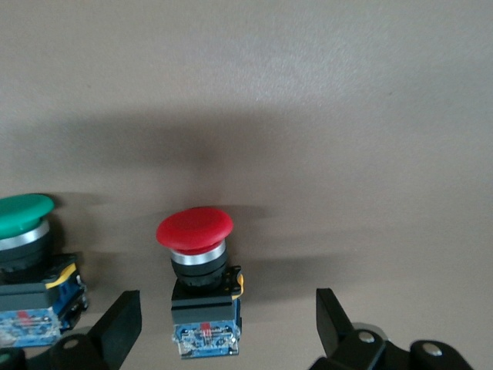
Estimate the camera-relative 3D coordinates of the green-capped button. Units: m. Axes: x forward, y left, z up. [0.150, 0.115, -0.013]
